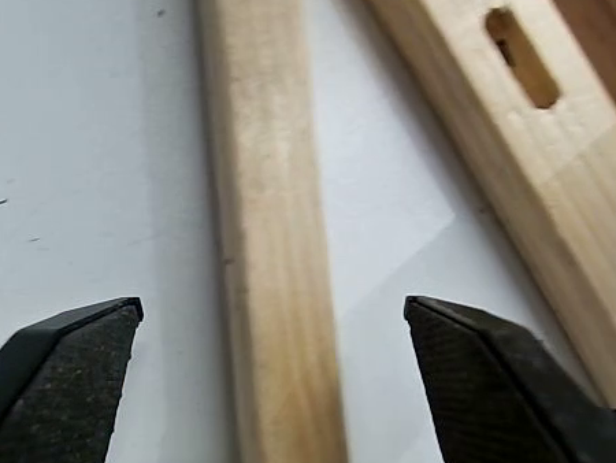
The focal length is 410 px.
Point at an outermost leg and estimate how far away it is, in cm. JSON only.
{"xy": [260, 171], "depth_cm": 10.7}
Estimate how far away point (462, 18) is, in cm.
11.1
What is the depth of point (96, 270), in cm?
11.0
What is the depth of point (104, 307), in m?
0.08
